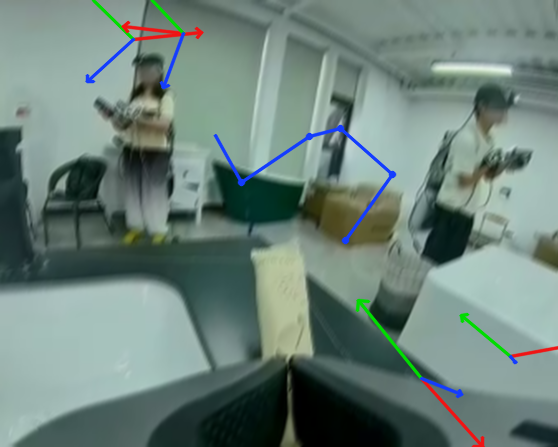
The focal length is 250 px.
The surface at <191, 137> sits two hundred eighty-eight centimetres from the camera.
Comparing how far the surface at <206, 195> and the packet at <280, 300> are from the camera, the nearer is the packet at <280, 300>.
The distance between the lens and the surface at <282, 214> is three hundred fourteen centimetres.
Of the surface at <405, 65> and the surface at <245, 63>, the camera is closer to the surface at <245, 63>.
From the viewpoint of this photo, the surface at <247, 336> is twenty-four centimetres away.
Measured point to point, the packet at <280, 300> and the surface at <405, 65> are five hundred sixteen centimetres apart.
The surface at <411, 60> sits three hundred fifty-five centimetres from the camera.
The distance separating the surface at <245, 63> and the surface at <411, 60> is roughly two hundred eighty-one centimetres.
